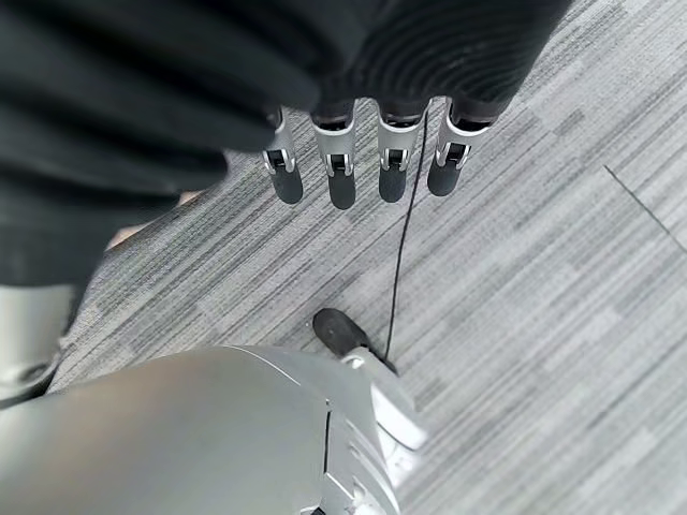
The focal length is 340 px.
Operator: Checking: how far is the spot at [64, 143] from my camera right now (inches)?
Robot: 3.0 in.
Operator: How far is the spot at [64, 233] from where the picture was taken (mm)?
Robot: 99 mm.
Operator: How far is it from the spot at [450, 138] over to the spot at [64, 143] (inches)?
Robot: 5.0 in.
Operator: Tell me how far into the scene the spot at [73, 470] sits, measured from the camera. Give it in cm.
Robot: 11.4 cm.
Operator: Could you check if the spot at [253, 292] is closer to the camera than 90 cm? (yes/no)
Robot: Yes.
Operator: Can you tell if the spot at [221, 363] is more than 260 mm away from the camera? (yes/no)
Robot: No.
